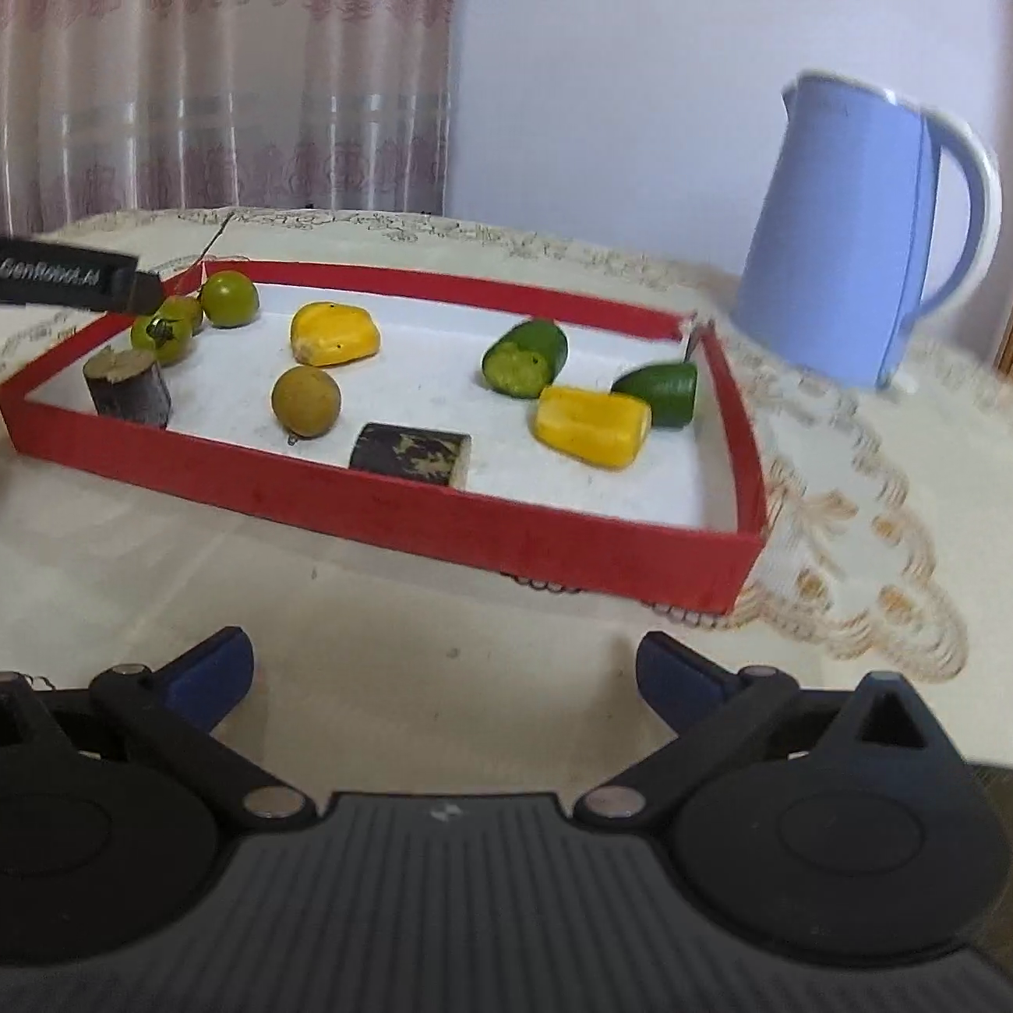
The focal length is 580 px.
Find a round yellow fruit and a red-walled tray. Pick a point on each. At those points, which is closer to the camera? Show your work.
Round yellow fruit: at (304, 395), depth ≈ 22.8 cm
Red-walled tray: at (689, 567), depth ≈ 16.4 cm
Depths: 16.4 < 22.8
Answer: red-walled tray
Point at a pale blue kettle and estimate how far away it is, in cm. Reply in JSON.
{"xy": [836, 265], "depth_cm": 32.1}
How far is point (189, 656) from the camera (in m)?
0.10
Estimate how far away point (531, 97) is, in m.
1.04
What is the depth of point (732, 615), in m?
0.17
